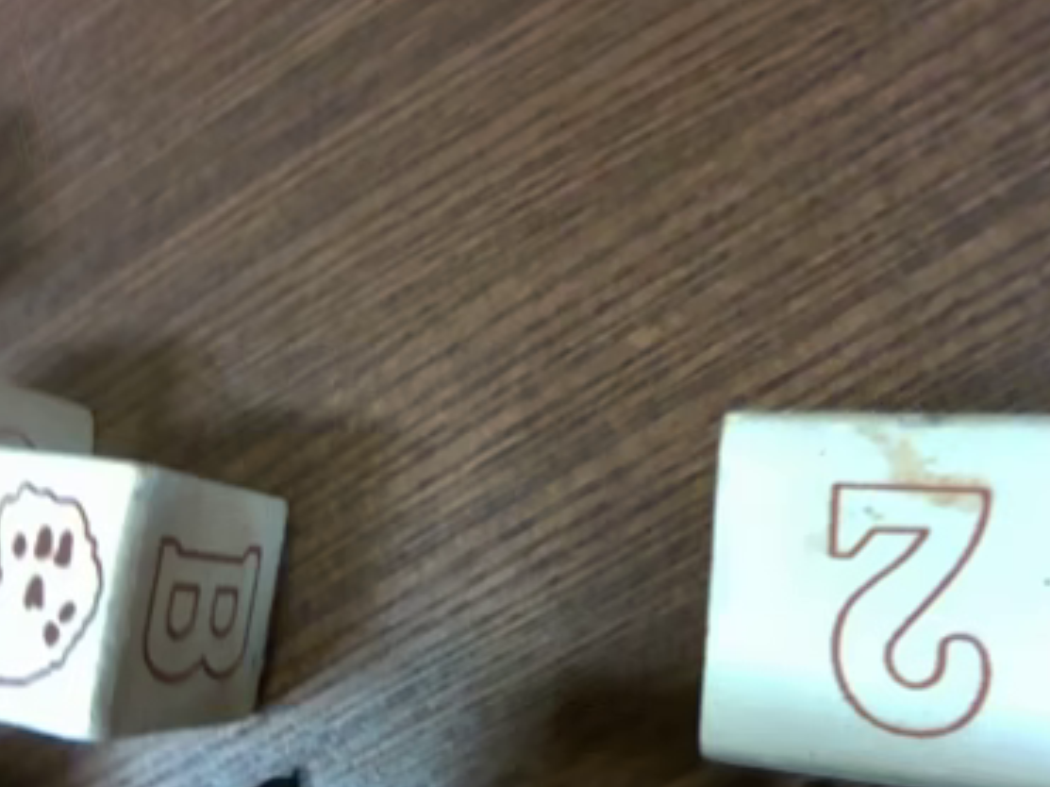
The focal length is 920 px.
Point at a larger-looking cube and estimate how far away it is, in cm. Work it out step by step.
Pixel: (909, 530)
Edges: (901, 782), (908, 417)
Span in the image = sqrt((908 - 901)**2 + (782 - 417)**2) = 365 px
True span ~ 3.0 cm
Distance = focal length * true span / span in the image = 920 * 3.0 / 365 = 7.6 cm
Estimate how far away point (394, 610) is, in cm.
12.2
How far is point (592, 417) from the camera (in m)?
0.12
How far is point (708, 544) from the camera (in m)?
0.11
